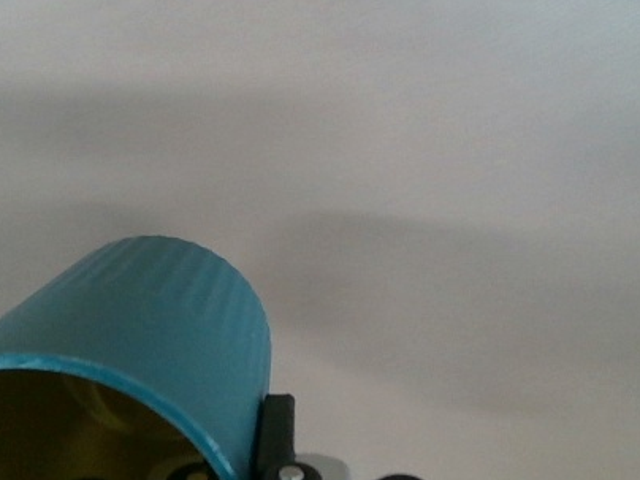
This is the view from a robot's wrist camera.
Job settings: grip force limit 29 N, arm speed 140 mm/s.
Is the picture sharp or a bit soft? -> It looks a bit soft and grainy, with dim, muted lighting.
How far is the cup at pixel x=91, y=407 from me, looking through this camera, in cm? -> Roughly 20.8 cm
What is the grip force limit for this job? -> The grip force limit is 29 N.
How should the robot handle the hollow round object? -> Grip it gently by the wall.
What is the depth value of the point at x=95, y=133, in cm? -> Roughly 27.2 cm
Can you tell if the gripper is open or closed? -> No, too little of the gripper is in view to tell whether it is open or closed.
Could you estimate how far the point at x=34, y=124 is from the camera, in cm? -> Roughly 27.2 cm
